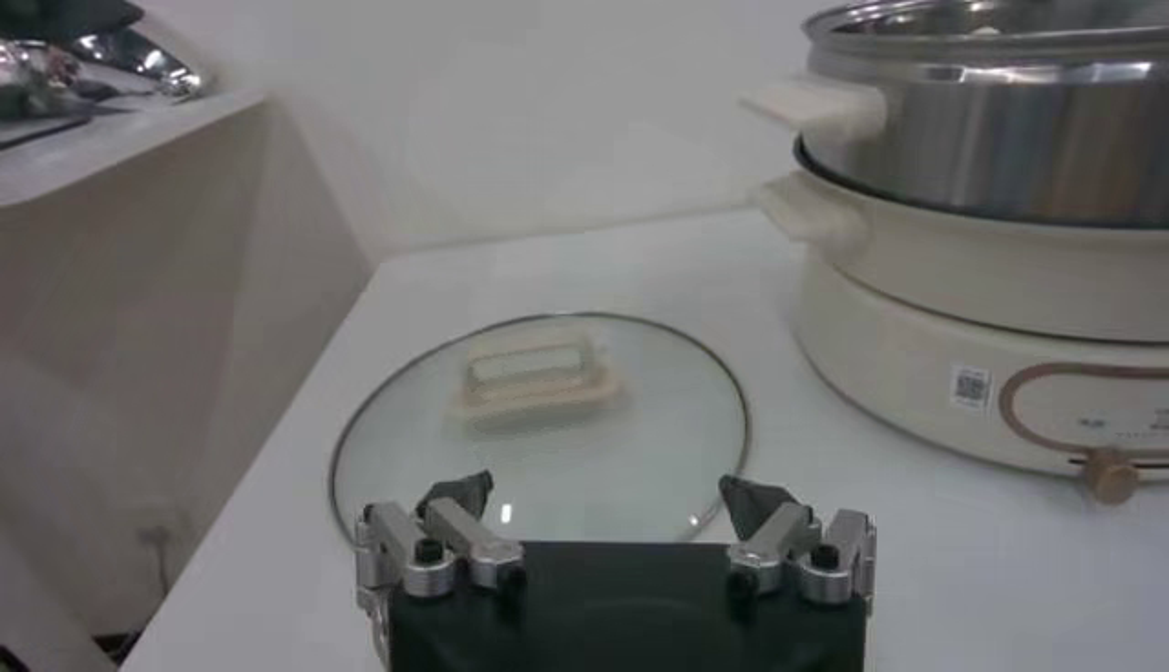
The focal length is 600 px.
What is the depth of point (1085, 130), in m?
0.229
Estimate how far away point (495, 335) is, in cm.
51.6
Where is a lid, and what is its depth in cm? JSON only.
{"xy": [587, 404], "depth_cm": 42.5}
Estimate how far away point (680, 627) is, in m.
0.133
